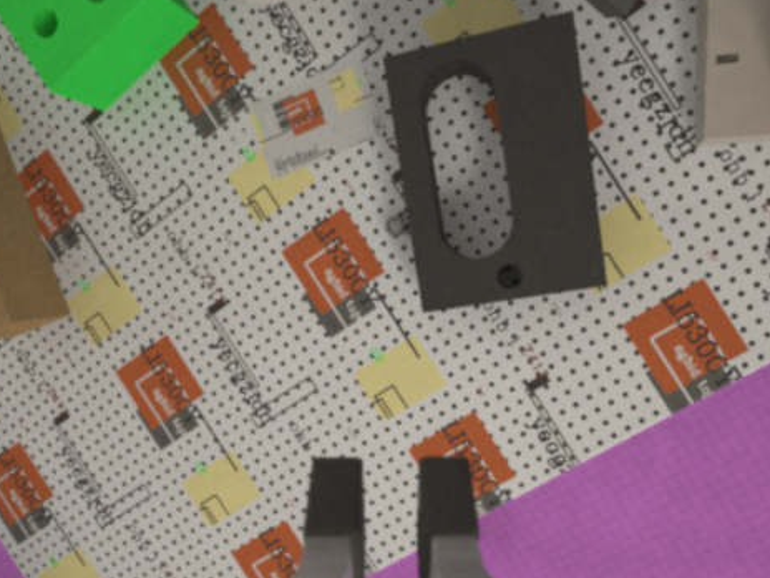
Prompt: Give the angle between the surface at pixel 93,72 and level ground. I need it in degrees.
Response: Approx. 90°

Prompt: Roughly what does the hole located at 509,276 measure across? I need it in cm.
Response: Approx. 1.5 cm

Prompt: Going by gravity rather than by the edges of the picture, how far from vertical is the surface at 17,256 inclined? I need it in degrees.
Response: Approx. 0°

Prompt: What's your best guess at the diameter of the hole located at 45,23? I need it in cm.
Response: Approx. 1.8 cm

